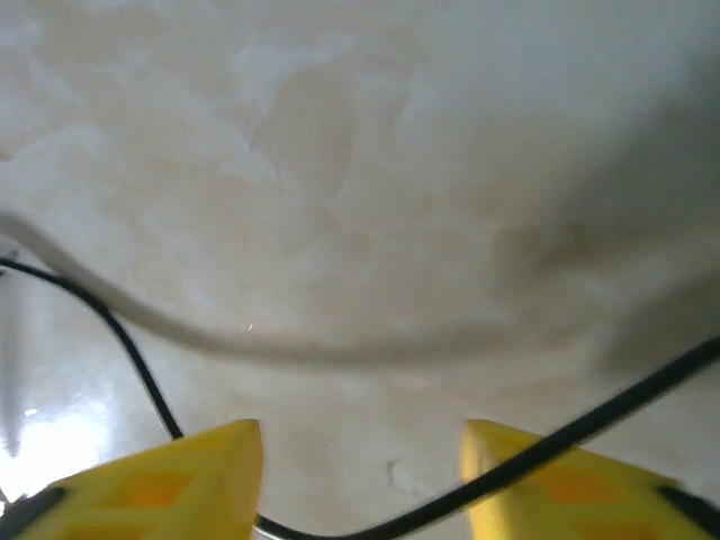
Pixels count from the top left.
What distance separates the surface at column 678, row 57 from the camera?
7.4 centimeters
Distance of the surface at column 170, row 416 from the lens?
12.9 centimeters
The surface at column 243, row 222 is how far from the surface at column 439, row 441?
7.1 centimeters
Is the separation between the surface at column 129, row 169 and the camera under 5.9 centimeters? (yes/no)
No
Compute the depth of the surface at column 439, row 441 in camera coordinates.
10.7 centimeters
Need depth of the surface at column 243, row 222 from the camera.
10.5 centimeters
